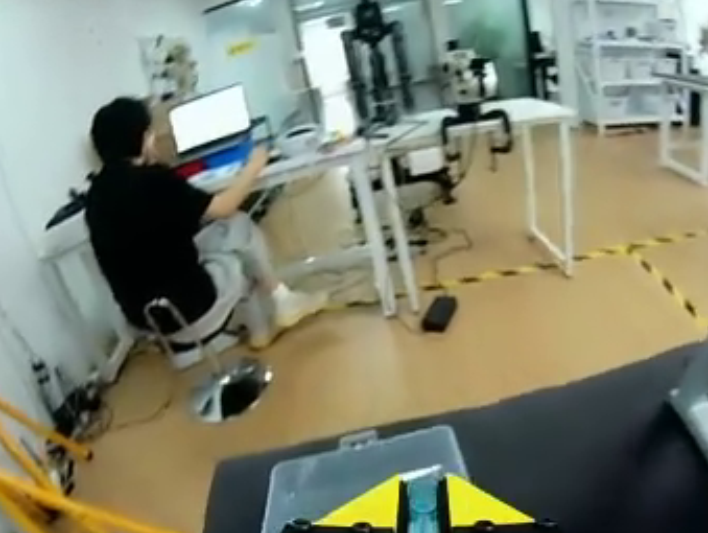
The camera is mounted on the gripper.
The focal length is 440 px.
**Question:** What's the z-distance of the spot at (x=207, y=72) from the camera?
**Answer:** 4861 millimeters

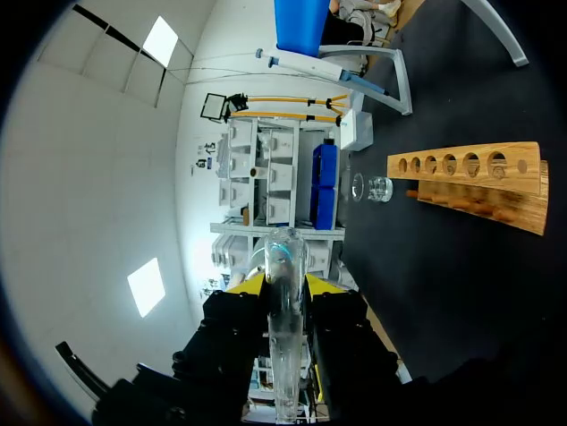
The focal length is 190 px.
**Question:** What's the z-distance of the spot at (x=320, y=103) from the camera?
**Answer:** 1723 millimeters

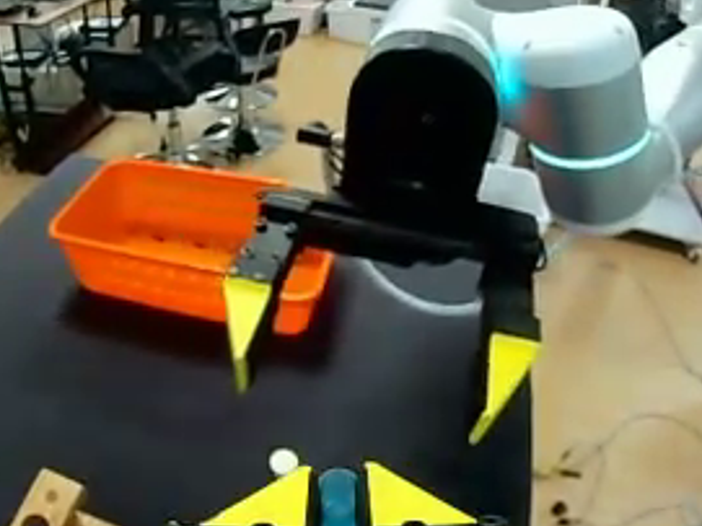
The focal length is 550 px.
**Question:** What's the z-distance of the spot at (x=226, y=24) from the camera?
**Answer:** 1820 millimeters

